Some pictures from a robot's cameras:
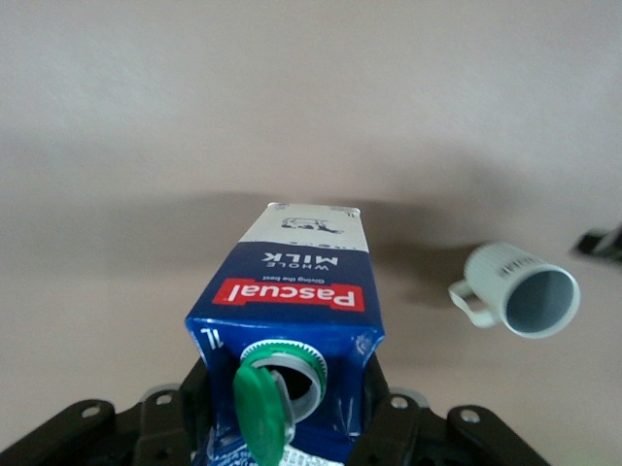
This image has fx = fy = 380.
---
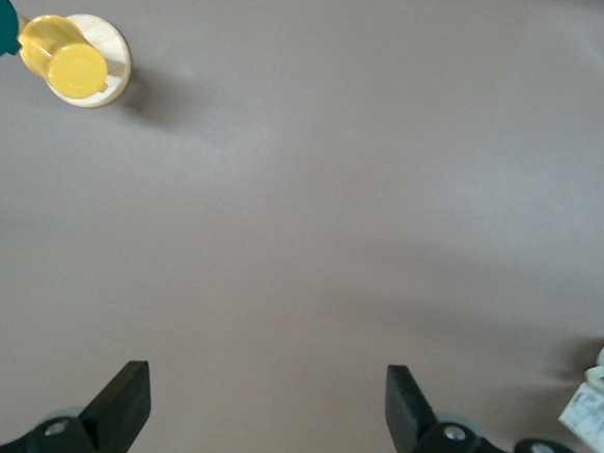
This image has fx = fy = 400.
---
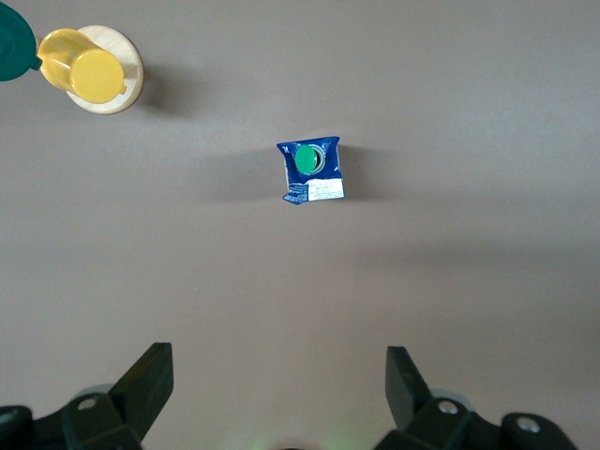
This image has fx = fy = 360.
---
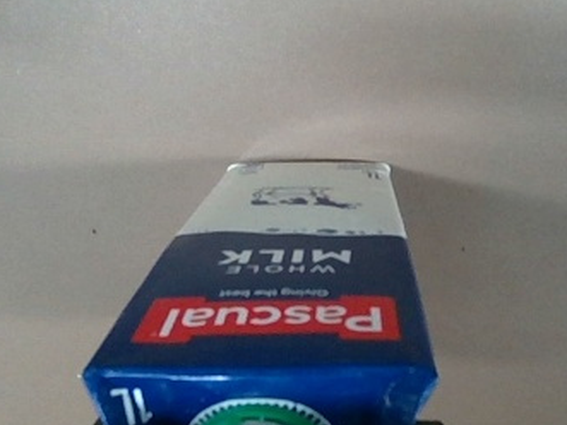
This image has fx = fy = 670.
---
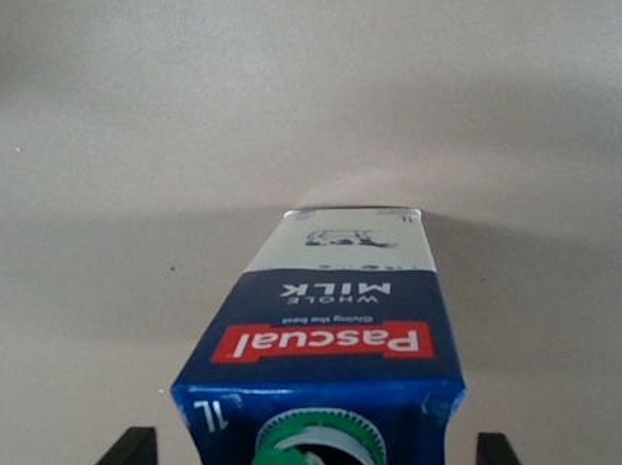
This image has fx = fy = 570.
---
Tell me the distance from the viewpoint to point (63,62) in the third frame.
414 millimeters

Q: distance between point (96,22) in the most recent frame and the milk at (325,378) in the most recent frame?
244 millimeters

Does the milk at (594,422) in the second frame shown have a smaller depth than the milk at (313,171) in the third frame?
no

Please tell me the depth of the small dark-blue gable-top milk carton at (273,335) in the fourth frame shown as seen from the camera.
137 millimeters

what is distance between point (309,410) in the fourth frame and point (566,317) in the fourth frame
230 millimeters

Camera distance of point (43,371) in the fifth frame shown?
353 millimeters

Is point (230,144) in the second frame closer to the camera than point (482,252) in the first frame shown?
no

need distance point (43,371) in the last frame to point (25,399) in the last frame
24 millimeters

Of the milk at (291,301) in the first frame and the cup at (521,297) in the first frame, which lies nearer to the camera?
the milk

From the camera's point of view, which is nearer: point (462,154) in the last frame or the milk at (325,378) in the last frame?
the milk at (325,378) in the last frame

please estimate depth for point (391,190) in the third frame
592 millimeters

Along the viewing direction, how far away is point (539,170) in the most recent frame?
288 millimeters

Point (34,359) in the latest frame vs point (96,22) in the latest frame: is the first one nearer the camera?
no

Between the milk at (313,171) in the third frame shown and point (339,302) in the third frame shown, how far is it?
313 millimeters

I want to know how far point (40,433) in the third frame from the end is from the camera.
100 millimeters

